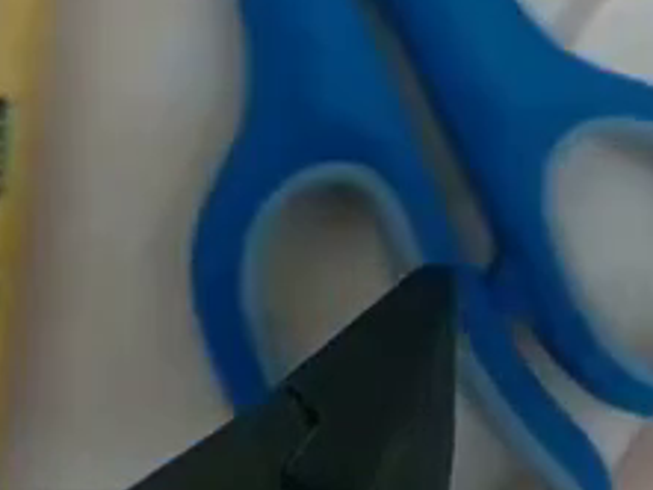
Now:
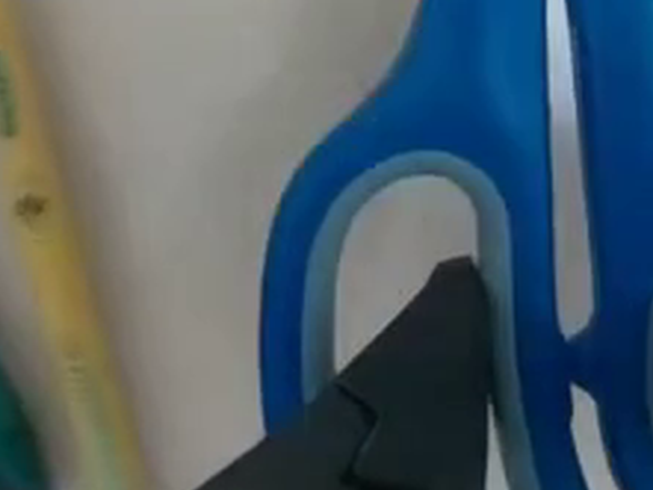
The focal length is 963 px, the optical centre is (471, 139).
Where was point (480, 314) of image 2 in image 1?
on the gripper
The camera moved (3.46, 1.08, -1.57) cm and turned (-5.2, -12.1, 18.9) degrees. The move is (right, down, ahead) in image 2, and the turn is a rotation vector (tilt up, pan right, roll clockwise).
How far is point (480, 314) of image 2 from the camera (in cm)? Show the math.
Same point in image 1: it moves with the camera, so can't triangulate
Estimated depth ≈ 9.2 cm
